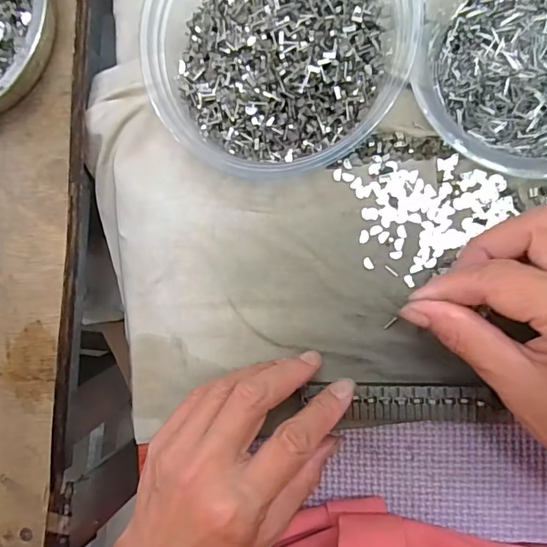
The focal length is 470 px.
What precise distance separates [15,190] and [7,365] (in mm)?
101

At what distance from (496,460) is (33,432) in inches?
10.06

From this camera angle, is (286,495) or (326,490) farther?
(326,490)

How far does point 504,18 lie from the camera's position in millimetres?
247

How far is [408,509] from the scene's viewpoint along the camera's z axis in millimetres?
258

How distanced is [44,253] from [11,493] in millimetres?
140

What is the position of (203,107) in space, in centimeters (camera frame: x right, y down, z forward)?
(-3.7, -8.5, 25.0)

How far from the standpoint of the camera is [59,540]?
27.0 cm

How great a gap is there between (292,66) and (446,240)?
0.391ft

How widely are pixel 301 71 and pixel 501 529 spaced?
0.847ft

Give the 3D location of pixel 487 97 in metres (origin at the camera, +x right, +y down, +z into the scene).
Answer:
(0.106, -0.087, 0.248)

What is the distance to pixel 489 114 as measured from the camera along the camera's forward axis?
24.9cm

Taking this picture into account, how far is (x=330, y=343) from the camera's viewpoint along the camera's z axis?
0.870 ft

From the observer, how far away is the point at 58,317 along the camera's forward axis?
0.26 metres

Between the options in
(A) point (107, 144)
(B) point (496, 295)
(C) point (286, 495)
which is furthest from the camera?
(A) point (107, 144)

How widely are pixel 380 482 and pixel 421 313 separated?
107 mm

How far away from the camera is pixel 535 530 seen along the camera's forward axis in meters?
0.25

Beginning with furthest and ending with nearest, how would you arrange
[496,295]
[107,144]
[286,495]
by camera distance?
[107,144] → [286,495] → [496,295]

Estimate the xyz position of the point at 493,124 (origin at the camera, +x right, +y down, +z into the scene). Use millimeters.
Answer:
(109, -74, 249)

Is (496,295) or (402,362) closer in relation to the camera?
(496,295)

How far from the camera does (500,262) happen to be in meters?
0.20

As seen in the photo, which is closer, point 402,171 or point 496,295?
point 496,295

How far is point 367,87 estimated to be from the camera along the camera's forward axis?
0.25 meters
